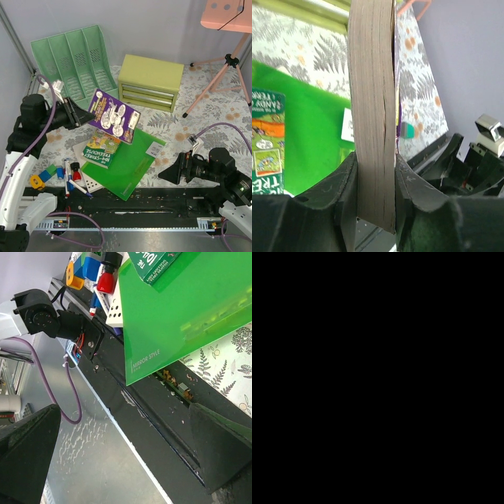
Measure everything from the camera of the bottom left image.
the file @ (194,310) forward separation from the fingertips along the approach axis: 17.1 cm.
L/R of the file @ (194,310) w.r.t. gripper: Right.
